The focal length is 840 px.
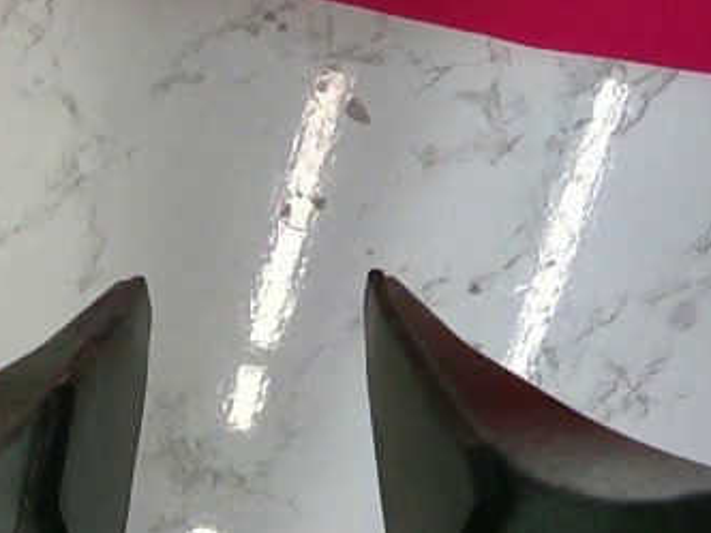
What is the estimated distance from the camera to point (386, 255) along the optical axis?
0.994 ft

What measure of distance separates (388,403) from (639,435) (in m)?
0.279

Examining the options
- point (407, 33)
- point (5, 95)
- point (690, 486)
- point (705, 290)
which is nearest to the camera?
point (690, 486)

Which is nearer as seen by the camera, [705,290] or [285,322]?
[285,322]

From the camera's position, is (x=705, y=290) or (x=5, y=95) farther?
(x=705, y=290)

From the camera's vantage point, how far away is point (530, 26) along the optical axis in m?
0.285

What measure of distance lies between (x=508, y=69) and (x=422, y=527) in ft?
0.717

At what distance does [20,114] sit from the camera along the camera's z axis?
0.245 m

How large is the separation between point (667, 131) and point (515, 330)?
0.093m

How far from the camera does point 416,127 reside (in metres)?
0.288

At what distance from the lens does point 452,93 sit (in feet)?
0.942

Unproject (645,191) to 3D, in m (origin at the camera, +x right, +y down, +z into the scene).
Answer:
(0.108, -0.029, 0.326)

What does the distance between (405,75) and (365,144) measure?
2.7 cm

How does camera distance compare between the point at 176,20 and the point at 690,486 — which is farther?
the point at 176,20

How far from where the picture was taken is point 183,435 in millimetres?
305

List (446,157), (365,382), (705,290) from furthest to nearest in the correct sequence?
1. (705,290)
2. (365,382)
3. (446,157)

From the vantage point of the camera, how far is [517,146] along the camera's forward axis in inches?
11.91

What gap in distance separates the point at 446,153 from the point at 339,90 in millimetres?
46

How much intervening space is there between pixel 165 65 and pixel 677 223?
0.205m

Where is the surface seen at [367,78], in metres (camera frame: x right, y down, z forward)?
(0.004, -0.062, 0.276)

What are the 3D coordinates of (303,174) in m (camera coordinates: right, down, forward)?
(-0.018, -0.031, 0.281)

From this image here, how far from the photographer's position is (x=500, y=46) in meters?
0.286

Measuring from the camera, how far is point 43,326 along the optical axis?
27.3 centimetres
